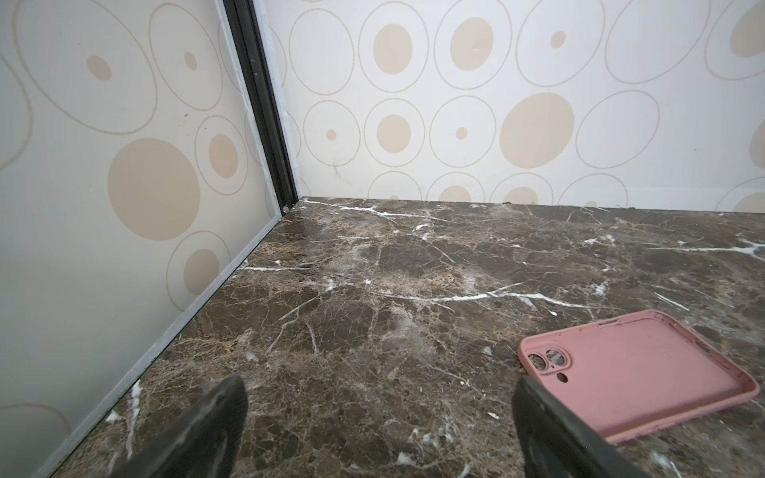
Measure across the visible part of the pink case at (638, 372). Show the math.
Actual size ≈ 9.4 cm
Edges: (625, 315), (652, 431)
Size in the image = √((652 − 625)² + (431 − 315)²) = 119 px
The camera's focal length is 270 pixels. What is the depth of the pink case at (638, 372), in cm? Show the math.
Distance from the camera = focal length × actual size / size in the image = 270 × 9.4 / 119 = 21.3 cm
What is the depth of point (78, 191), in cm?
23.2
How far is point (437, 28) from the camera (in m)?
0.373
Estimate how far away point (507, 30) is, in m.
0.362
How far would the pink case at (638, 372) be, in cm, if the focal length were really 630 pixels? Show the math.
Distance from the camera = focal length × actual size / size in the image = 630 × 9.4 / 119 = 49.8 cm
